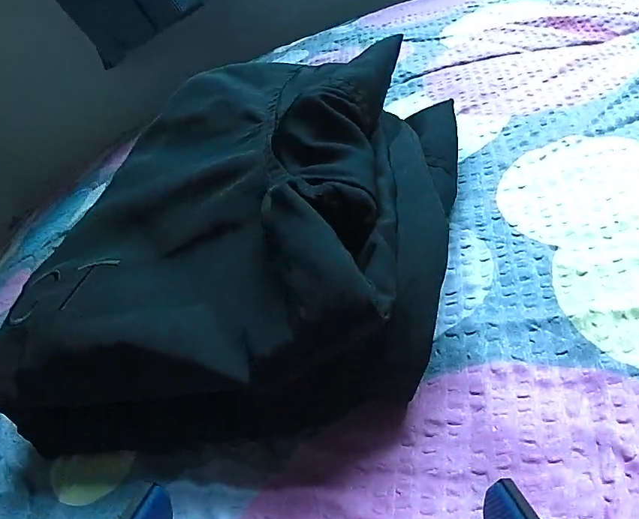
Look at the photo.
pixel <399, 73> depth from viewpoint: 374 mm
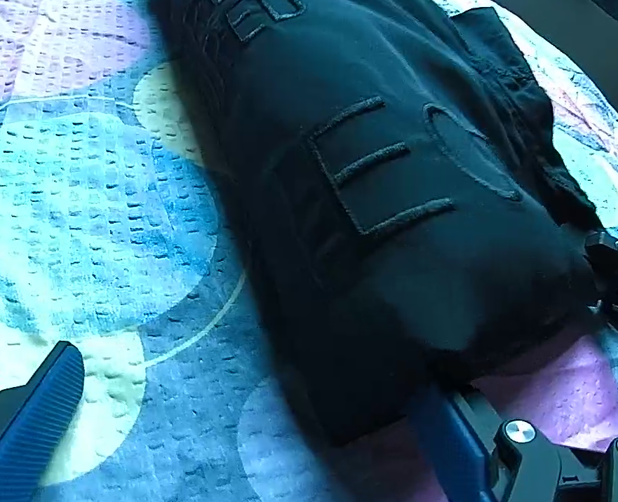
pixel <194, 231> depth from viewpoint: 158 mm
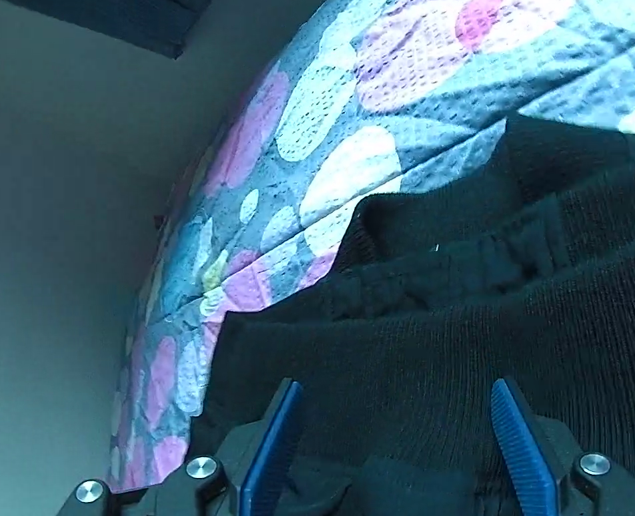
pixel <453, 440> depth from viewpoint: 112 mm
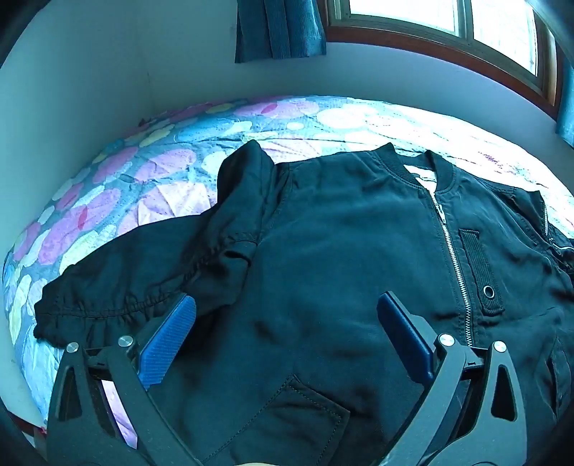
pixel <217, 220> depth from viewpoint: 167 mm
